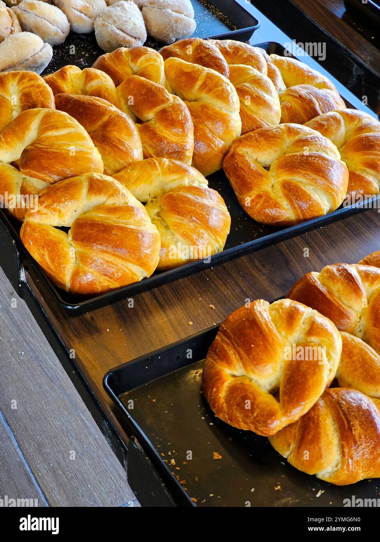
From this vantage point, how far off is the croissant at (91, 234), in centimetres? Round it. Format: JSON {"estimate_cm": 75}
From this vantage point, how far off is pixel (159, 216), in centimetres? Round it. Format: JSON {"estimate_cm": 82}
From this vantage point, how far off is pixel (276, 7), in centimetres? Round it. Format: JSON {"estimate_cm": 91}
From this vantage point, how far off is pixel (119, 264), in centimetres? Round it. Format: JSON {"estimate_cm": 76}
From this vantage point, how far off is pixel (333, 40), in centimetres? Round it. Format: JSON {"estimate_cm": 84}
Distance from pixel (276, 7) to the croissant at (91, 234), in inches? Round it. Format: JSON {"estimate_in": 14}
